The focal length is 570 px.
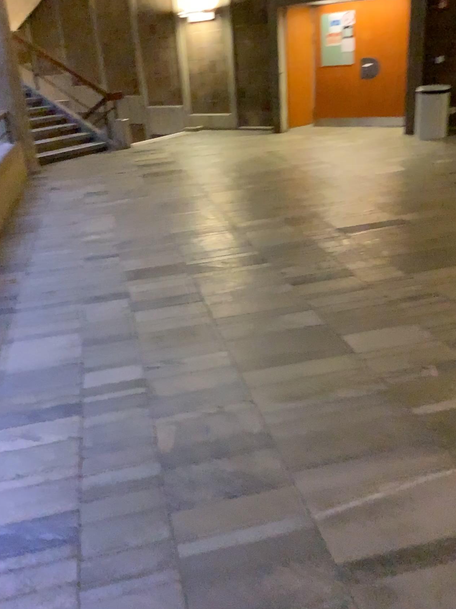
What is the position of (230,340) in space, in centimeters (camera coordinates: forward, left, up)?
(308, -1, -19)

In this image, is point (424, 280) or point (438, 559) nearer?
point (438, 559)

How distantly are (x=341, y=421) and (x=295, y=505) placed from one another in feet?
1.70

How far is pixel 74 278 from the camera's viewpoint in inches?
164

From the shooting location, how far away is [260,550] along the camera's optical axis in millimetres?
1778

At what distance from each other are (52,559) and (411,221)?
3791 millimetres

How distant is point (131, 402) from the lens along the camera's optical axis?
259cm

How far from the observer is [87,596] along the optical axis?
65.9 inches

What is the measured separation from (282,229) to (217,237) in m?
0.54

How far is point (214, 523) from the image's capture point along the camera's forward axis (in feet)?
6.22

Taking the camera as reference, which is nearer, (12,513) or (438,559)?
(438,559)

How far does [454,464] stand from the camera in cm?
206

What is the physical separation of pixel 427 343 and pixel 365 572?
4.83 ft

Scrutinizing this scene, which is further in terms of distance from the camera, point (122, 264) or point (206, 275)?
point (122, 264)

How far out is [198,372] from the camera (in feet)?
9.16

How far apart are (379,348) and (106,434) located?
1.40 m

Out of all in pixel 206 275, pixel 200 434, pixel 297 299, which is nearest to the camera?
pixel 200 434

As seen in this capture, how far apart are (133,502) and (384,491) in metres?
0.87

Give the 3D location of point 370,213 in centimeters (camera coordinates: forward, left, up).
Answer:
(489, -122, 78)

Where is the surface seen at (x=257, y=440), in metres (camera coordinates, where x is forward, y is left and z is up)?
(2.28, -0.12, -0.54)

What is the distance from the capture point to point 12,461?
2.28m

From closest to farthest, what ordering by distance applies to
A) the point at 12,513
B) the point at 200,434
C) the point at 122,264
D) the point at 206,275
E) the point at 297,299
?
the point at 12,513 → the point at 200,434 → the point at 297,299 → the point at 206,275 → the point at 122,264

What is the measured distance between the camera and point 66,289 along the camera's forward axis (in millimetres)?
3980
